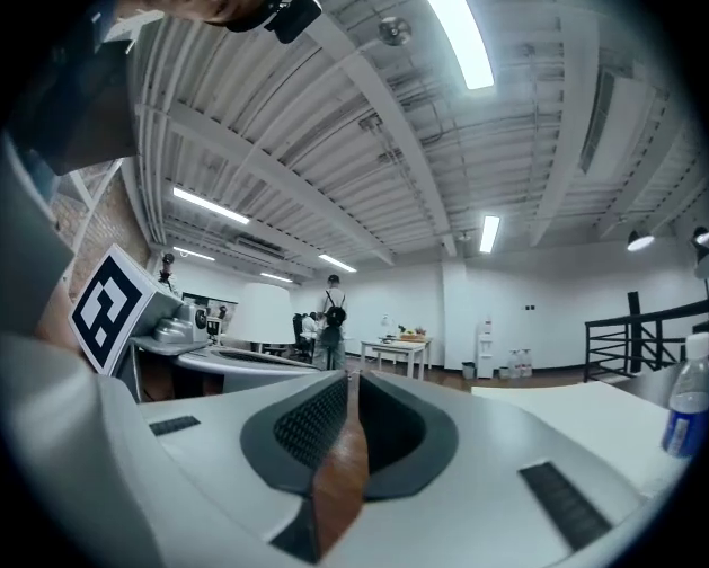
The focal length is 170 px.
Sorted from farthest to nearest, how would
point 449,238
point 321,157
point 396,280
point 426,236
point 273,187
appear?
1. point 396,280
2. point 426,236
3. point 449,238
4. point 273,187
5. point 321,157

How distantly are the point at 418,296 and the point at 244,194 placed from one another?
4.063 metres

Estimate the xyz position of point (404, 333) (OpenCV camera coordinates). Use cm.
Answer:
(105.8, 104.8, 348.7)

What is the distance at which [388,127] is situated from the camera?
3.695 ft

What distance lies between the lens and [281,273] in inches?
201.87

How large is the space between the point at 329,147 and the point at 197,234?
12.921ft

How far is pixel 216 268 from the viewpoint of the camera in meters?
4.163

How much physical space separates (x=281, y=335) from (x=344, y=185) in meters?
2.365

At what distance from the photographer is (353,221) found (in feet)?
9.803

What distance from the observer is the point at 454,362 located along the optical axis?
2.967 metres

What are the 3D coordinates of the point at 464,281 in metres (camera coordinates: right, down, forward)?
(2.274, -0.057, 3.156)

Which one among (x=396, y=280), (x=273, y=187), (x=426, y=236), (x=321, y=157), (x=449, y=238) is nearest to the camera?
(x=321, y=157)

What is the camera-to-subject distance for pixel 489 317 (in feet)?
8.786

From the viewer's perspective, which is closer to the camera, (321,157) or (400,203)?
(321,157)

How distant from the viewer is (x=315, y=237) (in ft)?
12.450

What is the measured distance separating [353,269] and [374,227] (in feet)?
4.058

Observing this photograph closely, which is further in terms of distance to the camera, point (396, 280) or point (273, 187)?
point (396, 280)

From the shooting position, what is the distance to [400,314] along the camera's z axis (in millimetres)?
4002

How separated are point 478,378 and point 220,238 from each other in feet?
20.639

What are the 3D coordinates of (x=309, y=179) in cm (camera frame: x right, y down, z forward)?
(-63.3, -146.6, 213.7)

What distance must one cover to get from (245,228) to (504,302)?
531.3 cm

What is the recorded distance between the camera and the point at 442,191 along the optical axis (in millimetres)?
2108

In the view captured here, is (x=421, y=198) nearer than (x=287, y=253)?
Yes
